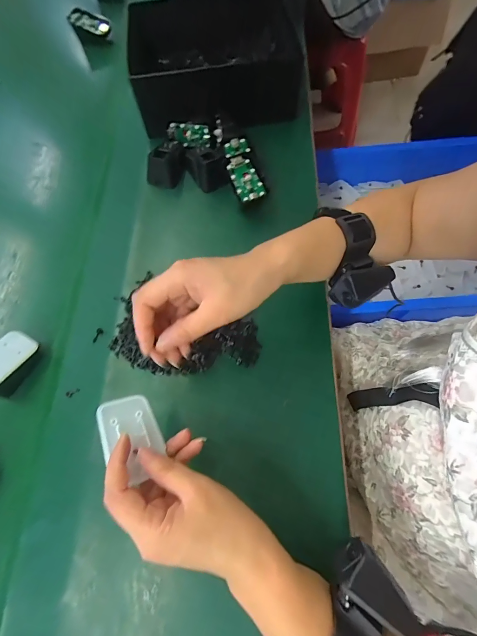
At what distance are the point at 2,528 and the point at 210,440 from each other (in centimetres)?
20.4

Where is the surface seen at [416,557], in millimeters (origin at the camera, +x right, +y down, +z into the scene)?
(186, 251, 329)

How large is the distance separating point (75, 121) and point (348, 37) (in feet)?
3.870

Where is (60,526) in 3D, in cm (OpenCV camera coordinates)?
(-16.0, 18.7, 28.3)

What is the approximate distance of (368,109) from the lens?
1.441m

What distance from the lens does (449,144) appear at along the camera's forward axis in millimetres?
652

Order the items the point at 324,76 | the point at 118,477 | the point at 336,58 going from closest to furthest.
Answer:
the point at 118,477
the point at 336,58
the point at 324,76

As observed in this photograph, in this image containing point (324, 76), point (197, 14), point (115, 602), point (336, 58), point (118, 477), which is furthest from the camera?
point (324, 76)

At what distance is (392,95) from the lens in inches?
56.30

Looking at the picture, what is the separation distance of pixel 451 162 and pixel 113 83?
0.728 meters

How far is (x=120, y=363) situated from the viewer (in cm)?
34.4

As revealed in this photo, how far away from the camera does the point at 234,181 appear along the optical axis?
0.395 metres

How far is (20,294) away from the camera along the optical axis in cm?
38.8

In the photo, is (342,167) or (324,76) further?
(324,76)

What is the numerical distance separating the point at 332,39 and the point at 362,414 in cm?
112.1

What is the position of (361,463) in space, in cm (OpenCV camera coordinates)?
(15.4, 18.2, 39.3)

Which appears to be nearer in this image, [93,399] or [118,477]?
[118,477]

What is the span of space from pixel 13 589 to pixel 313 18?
4.289 feet

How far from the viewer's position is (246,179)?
39.5 centimetres

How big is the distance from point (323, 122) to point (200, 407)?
1.384 m

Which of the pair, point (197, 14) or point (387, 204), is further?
point (197, 14)

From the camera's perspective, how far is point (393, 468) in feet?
1.111

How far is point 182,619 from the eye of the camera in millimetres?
260
